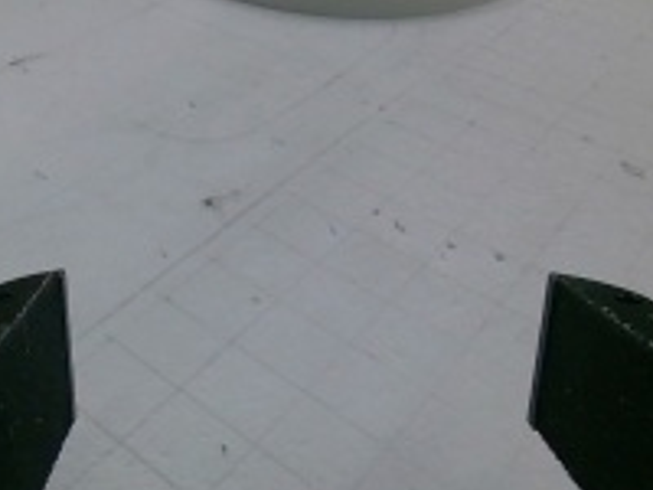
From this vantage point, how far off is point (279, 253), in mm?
206 millimetres
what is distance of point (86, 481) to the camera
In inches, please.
5.7 inches
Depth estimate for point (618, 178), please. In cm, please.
25.4 centimetres
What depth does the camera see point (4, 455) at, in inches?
2.9 inches
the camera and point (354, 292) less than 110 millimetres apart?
Nope
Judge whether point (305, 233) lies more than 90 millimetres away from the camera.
Yep
